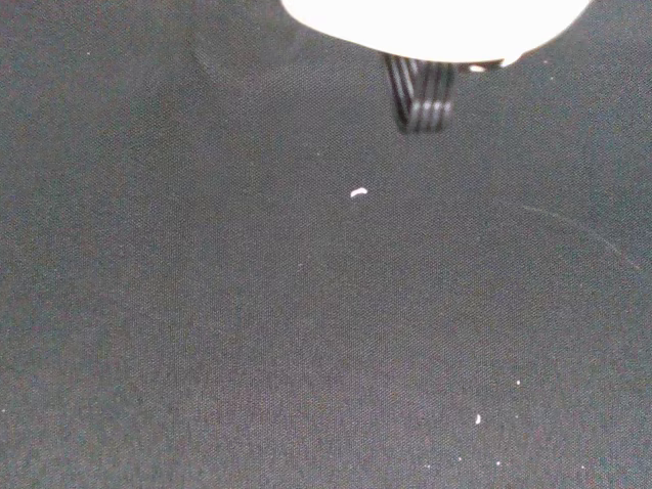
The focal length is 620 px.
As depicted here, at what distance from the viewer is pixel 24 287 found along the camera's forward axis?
22.3 centimetres

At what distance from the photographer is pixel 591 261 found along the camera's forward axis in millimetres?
238

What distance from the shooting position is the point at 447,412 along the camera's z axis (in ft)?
0.76

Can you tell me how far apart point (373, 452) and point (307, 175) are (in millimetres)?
105

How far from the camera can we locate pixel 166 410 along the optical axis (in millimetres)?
225

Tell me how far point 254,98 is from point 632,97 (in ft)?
0.47

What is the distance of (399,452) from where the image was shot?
0.23 m

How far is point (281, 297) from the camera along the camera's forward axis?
0.23m

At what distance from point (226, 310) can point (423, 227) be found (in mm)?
79

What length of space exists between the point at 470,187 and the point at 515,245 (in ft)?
0.09

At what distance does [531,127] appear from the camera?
9.33 inches

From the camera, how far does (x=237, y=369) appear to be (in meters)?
0.23

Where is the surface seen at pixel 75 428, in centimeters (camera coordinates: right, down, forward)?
(-8.8, 6.5, 22.3)

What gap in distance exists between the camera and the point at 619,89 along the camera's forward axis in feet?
0.79

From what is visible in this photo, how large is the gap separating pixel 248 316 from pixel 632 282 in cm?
14.6

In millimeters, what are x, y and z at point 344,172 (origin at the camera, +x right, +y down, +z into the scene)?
(7, -27, 232)

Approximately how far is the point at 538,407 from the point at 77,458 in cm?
16.8

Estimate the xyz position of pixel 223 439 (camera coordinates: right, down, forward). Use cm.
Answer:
(-3.7, 7.0, 22.6)
